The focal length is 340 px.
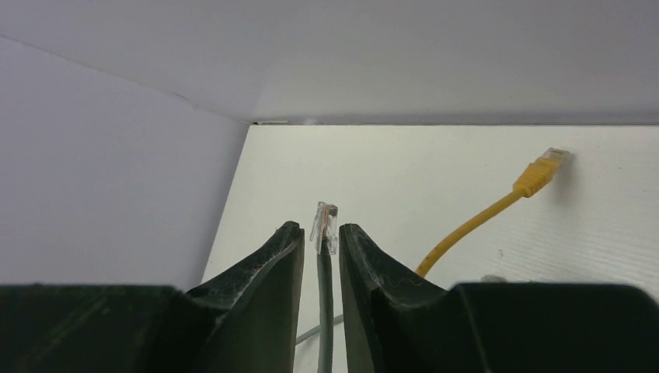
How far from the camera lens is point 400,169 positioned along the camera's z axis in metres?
0.332

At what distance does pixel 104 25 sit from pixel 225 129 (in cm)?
43.0

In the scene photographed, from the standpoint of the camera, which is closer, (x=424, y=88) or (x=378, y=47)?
(x=378, y=47)

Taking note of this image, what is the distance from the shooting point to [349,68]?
0.262 metres

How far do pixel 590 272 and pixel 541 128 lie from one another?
3.83 inches

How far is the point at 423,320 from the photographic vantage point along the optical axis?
44 mm

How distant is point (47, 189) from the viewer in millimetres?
653

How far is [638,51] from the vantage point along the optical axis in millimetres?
138

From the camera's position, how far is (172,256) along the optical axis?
2.571 feet

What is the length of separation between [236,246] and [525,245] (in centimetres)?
54.6

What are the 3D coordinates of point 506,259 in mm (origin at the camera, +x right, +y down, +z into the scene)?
(119, 49, 223)

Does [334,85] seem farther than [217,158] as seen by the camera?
No

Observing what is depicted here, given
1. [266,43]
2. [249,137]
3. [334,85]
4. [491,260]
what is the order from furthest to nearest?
[249,137], [334,85], [266,43], [491,260]

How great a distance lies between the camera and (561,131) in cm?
21.6

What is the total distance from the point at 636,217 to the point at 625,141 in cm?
4.4

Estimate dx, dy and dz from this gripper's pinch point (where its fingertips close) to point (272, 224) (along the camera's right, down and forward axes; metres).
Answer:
(-0.086, 0.044, 0.400)

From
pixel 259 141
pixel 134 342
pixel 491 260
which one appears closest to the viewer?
pixel 134 342

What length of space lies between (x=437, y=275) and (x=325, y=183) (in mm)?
215

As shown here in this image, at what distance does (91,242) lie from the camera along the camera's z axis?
70.0 cm

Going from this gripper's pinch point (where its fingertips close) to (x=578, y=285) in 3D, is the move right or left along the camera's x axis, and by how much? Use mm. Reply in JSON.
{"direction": "right", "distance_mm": 28}

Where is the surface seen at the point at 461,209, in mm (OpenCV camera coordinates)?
(105, 18, 263)

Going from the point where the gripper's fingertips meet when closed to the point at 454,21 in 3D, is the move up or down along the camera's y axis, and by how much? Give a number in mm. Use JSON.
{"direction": "up", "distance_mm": 97}

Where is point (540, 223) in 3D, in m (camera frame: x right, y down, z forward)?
(0.135, 0.024, 0.212)

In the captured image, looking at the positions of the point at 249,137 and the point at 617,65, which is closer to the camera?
the point at 617,65

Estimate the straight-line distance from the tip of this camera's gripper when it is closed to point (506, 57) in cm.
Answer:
13.1

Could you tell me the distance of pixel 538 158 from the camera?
0.710 feet

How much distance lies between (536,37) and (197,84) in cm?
49.4
